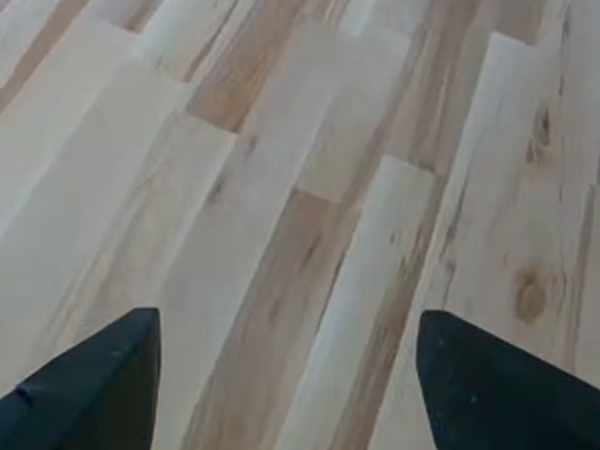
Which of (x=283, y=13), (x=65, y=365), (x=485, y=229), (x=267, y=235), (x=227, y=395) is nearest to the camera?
(x=65, y=365)

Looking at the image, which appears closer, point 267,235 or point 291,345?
point 291,345

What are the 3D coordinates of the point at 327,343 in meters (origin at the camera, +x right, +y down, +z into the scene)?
(0.014, 0.063, 0.350)

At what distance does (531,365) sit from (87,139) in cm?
33.9

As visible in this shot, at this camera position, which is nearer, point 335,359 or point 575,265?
point 335,359

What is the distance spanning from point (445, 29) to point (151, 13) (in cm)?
21.1

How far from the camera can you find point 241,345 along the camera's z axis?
340mm

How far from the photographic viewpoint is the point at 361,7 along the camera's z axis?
47.5cm

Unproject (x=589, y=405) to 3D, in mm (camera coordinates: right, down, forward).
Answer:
(33, 20, 76)

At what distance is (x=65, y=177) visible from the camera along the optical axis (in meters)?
0.363

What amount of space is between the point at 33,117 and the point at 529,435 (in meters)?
0.365

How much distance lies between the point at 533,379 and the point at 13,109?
0.369 m

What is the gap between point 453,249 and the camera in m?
0.394

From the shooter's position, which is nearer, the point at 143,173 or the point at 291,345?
the point at 291,345

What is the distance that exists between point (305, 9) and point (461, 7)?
121 mm

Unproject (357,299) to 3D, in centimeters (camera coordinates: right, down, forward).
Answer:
(3.1, 4.1, 36.6)

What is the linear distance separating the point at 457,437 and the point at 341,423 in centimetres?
24.7

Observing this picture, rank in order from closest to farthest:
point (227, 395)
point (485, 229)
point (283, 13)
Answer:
1. point (227, 395)
2. point (485, 229)
3. point (283, 13)

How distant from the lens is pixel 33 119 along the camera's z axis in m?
0.377

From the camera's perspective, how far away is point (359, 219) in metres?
0.391

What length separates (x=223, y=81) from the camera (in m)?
0.419

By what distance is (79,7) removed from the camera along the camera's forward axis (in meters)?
0.424

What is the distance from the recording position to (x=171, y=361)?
32.8 cm
